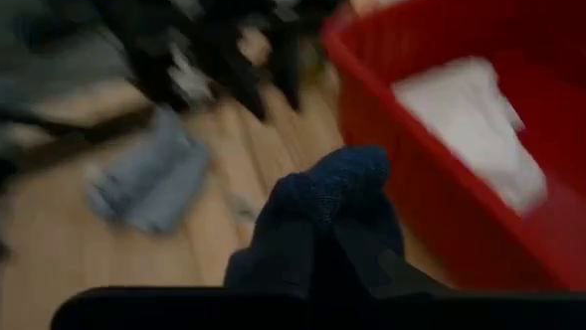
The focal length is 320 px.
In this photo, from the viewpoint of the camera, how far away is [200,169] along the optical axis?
1.989 feet

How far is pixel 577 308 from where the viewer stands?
36mm

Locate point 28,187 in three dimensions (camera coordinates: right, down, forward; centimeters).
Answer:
(-53.3, 4.5, 63.5)

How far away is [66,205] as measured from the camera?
0.604 metres

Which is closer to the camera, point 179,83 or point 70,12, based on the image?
point 179,83

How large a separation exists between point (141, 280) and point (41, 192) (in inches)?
12.23

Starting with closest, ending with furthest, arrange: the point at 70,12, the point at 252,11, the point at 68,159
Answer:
the point at 252,11, the point at 68,159, the point at 70,12

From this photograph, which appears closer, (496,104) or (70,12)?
(496,104)

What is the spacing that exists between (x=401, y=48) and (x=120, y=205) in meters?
0.530

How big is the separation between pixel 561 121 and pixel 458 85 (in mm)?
178

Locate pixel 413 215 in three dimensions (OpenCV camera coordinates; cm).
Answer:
(16.4, 6.9, 44.6)

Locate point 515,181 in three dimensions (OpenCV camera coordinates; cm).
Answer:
(31.4, 2.3, 46.0)

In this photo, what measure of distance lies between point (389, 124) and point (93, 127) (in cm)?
61.5

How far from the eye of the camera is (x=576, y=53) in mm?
554

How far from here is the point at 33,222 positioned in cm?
59.1

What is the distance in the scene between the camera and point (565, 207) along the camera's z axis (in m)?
0.465

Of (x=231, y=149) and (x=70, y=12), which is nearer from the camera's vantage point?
(x=231, y=149)

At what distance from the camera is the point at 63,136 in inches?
26.51

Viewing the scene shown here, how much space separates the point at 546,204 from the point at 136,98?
2.609 feet

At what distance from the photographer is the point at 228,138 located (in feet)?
2.120

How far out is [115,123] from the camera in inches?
27.28

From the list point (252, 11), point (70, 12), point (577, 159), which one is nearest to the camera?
point (252, 11)

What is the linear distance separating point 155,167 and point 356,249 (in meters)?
0.580
